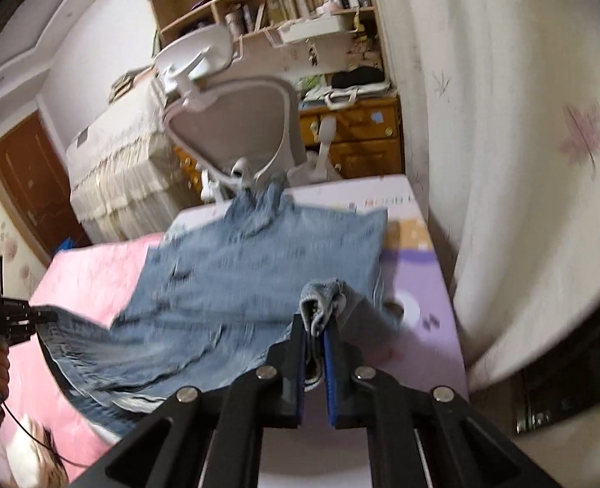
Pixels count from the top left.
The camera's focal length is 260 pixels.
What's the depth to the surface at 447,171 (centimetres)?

44.1 cm

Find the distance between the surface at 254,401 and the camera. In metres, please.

0.063 m

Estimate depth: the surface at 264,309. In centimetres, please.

35.8 cm

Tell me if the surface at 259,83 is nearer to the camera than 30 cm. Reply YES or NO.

NO

